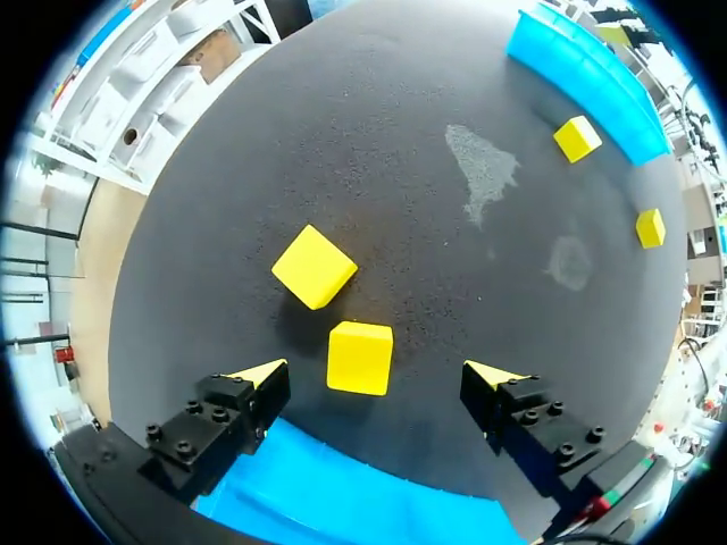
distance camera the point at column 417, row 384
Measure in millimetres. Answer in a sentence. Answer: The depth is 135 millimetres.
Along the viewing direction, how far away is the point at column 275, row 303 (millimetres)? Tell me briefly. Answer: Estimated at 140 millimetres.
i need the depth for the point at column 493, row 402
Measure in millimetres. Tell me briefly. Answer: Somewhere near 72 millimetres.
Determine whether the point at column 508, row 170 is positioned at a distance of less than 280 millimetres from the camera. (Y/N) Answer: Y
